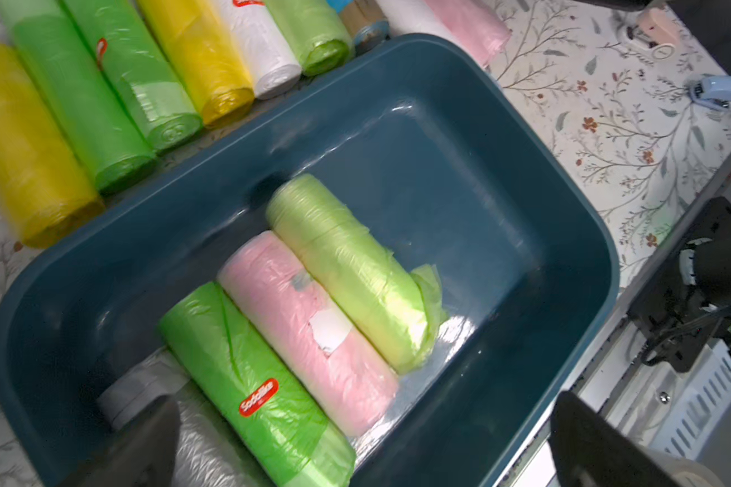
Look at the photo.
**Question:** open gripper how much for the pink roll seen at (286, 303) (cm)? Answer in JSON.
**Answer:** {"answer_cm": 4.5}

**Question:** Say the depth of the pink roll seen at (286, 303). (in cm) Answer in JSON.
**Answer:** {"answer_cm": 23.3}

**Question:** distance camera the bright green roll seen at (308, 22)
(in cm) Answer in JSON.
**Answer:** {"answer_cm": 30.6}

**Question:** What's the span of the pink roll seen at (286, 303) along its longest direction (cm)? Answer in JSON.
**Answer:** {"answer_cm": 12.9}

